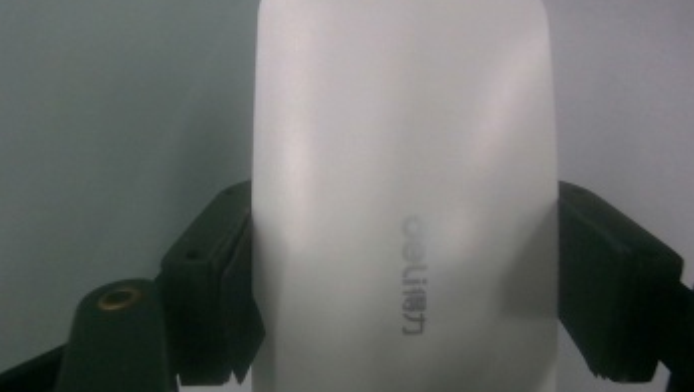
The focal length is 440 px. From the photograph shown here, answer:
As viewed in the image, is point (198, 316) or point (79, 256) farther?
point (79, 256)

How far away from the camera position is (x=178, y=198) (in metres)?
0.152

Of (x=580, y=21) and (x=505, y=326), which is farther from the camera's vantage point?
(x=580, y=21)

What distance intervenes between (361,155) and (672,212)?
0.141 m

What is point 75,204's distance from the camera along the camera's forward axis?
15.2cm

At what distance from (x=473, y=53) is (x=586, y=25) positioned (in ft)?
0.458

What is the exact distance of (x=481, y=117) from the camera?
8.2 centimetres

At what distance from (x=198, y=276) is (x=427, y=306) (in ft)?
0.137

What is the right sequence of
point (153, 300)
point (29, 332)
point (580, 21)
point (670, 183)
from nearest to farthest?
point (153, 300)
point (29, 332)
point (670, 183)
point (580, 21)

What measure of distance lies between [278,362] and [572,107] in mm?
152

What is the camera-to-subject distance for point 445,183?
3.23 inches

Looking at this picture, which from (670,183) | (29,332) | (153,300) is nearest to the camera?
(153,300)

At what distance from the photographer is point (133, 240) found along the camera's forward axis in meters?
0.148

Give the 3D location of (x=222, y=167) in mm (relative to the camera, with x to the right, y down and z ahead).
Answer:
(-44, -10, 156)

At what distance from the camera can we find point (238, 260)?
77 mm

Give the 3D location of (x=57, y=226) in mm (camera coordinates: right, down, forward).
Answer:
(-98, 10, 149)

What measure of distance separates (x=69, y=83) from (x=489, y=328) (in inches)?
6.95

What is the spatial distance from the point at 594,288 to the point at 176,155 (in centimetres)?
13.7

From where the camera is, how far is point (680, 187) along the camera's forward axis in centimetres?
16.1

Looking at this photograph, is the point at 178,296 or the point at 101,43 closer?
the point at 178,296

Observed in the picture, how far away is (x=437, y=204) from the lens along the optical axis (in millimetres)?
82

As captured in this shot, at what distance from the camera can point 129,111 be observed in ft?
0.538

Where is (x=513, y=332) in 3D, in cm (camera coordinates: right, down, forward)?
(3.2, 2.6, 8.3)
